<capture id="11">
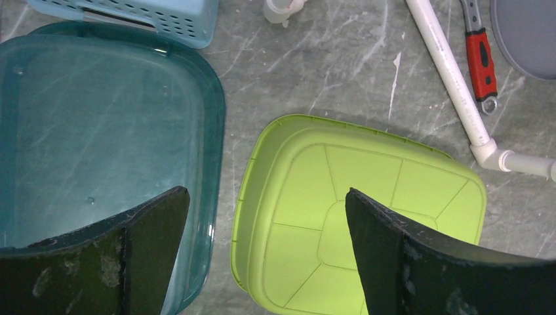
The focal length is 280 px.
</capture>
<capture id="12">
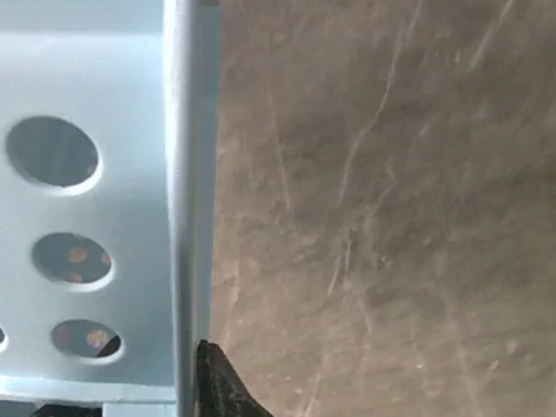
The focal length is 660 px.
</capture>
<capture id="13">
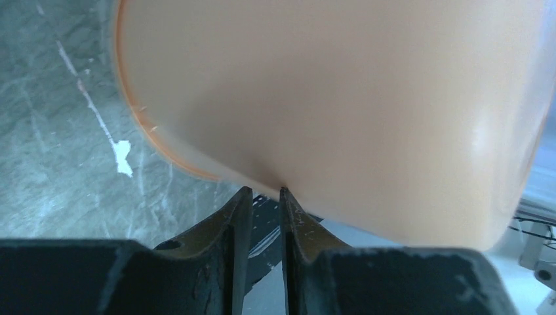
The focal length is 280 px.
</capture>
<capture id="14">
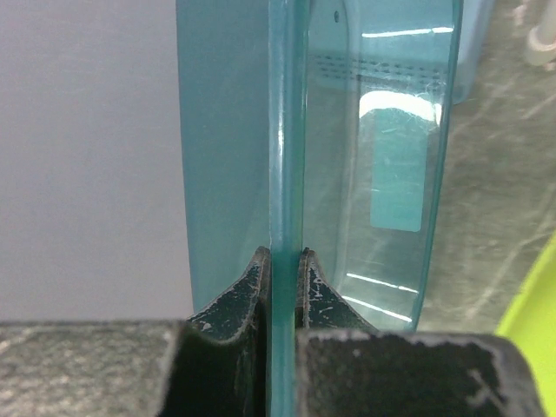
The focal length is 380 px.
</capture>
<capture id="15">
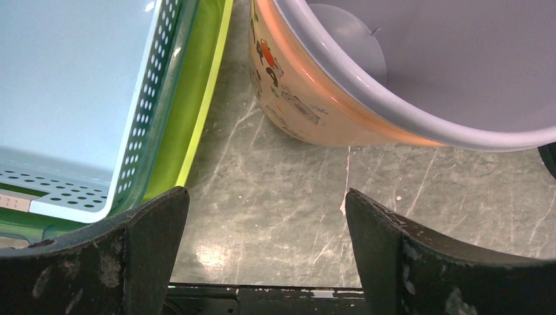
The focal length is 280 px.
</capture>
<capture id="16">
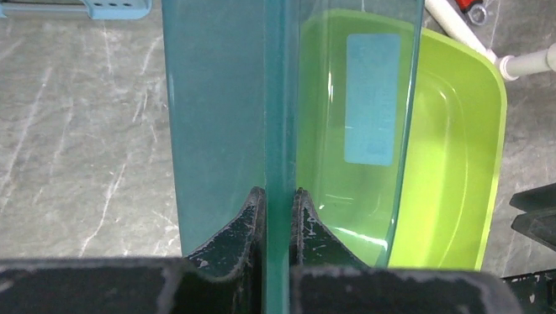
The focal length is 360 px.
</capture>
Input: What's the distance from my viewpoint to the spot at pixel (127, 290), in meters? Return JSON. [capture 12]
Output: {"estimate_m": 0.098}
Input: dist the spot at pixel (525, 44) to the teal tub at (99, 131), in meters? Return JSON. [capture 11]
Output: {"estimate_m": 0.620}
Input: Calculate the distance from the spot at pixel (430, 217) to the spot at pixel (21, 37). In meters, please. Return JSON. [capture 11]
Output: {"estimate_m": 0.541}
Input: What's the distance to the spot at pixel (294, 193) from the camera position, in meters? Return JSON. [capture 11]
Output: {"estimate_m": 0.329}
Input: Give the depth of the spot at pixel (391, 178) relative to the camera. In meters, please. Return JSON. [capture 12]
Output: {"estimate_m": 0.402}
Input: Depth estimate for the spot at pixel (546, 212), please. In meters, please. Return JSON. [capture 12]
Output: {"estimate_m": 0.363}
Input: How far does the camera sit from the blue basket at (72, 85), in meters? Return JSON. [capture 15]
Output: {"estimate_m": 0.317}
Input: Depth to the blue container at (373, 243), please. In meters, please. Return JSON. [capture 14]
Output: {"estimate_m": 0.357}
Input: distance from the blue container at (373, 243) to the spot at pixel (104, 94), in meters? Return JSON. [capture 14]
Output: {"estimate_m": 0.272}
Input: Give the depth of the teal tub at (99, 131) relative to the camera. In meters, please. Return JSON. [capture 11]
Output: {"estimate_m": 0.352}
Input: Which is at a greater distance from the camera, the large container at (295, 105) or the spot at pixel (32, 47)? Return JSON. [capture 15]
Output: {"estimate": "spot at pixel (32, 47)"}
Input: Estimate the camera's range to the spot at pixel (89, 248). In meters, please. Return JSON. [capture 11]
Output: {"estimate_m": 0.072}
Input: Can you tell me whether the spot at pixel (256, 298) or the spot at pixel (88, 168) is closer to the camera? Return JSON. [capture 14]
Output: {"estimate": "spot at pixel (256, 298)"}
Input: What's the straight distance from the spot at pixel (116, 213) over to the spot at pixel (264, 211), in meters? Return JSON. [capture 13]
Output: {"estimate_m": 0.180}
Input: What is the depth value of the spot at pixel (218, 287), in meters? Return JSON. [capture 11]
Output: {"estimate_m": 0.407}
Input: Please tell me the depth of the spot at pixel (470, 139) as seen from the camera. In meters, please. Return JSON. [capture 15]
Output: {"estimate_m": 0.125}
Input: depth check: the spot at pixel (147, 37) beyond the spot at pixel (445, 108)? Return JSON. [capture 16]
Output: {"estimate": false}
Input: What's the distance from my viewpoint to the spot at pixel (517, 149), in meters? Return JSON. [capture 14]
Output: {"estimate_m": 0.423}
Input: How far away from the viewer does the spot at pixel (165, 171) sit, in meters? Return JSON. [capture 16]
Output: {"estimate_m": 0.430}
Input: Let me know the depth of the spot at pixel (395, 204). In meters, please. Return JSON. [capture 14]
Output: {"estimate_m": 0.340}
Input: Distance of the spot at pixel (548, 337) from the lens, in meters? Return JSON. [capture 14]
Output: {"estimate_m": 0.387}
